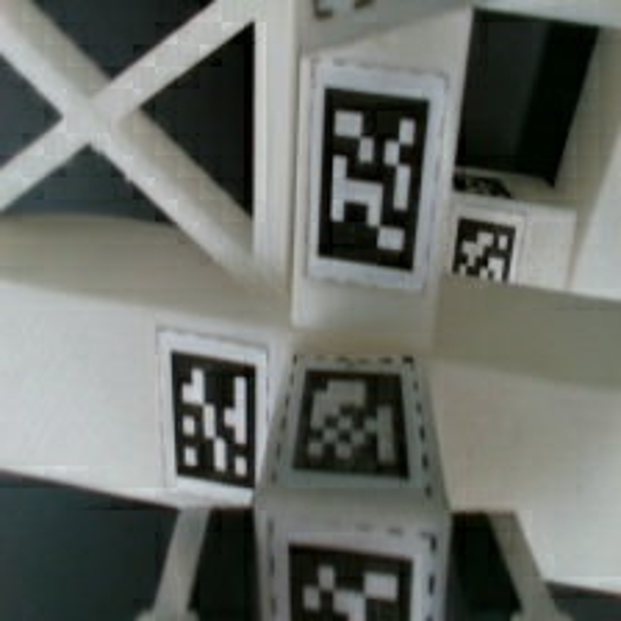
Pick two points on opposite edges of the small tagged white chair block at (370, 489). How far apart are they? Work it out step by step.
Actual size ≈ 2.7 cm
Edges: (259, 489), (442, 489)
Apparent size = 442 - 259 = 183 px
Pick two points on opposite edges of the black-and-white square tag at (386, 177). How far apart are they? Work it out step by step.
Actual size ≈ 2.4 cm
Edges: (311, 171), (432, 182)
Apparent size = √((432 - 311)² + (182 - 171)²) = 121 px
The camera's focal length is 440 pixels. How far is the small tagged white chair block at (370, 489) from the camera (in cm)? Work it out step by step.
Depth = focal length · actual size / apparent size = 440 · 2.7 / 183 = 6.5 cm
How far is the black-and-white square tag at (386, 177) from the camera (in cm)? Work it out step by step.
Depth = focal length · actual size / apparent size = 440 · 2.4 / 121 = 8.7 cm
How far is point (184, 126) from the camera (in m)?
0.188
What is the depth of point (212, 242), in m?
0.097
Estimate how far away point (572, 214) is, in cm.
15.5
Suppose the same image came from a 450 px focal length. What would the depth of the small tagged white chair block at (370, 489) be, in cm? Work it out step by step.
Depth = focal length · actual size / apparent size = 450 · 2.7 / 183 = 6.6 cm
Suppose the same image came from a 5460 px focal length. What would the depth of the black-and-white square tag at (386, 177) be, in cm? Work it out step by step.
Depth = focal length · actual size / apparent size = 5460 · 2.4 / 121 = 108.3 cm
